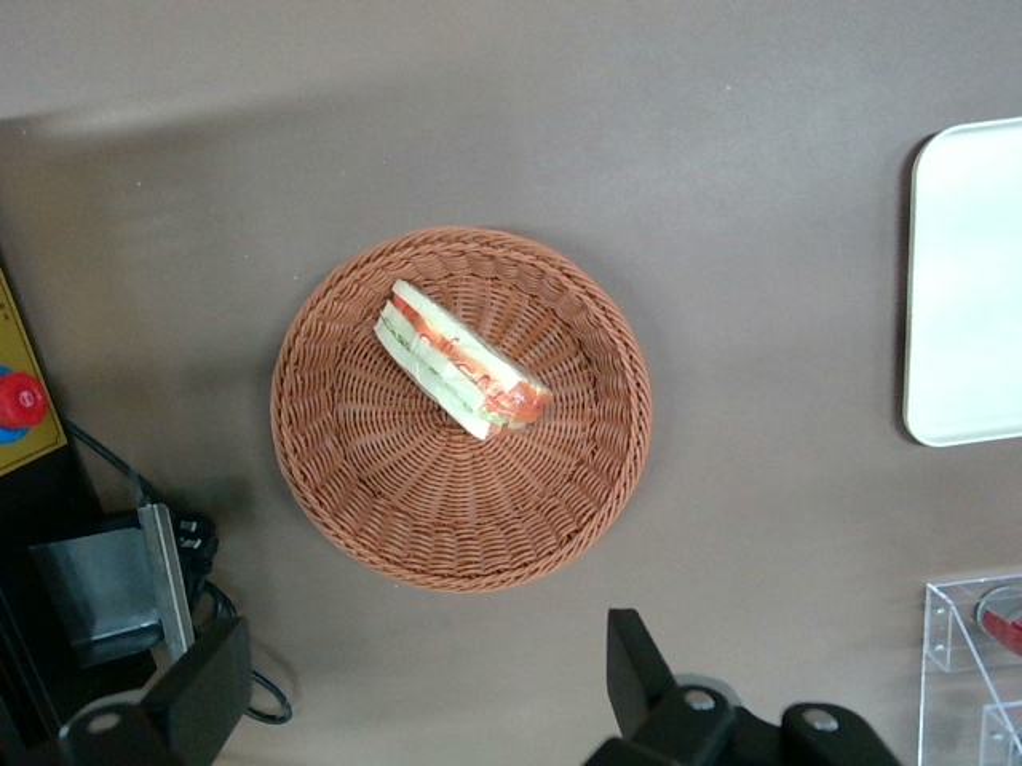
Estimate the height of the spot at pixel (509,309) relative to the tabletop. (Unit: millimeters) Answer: 16
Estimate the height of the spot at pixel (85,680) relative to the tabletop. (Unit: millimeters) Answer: 94
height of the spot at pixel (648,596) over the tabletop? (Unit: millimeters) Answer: 0
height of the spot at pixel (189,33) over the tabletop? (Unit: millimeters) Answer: 0
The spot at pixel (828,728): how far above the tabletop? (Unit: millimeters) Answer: 432
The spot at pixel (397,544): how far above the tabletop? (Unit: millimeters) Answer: 37
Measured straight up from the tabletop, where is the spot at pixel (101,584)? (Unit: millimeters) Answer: 81
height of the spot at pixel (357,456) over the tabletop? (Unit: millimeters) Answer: 16
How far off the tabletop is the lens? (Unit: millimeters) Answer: 513
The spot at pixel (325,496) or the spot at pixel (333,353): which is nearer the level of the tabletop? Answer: spot at pixel (333,353)
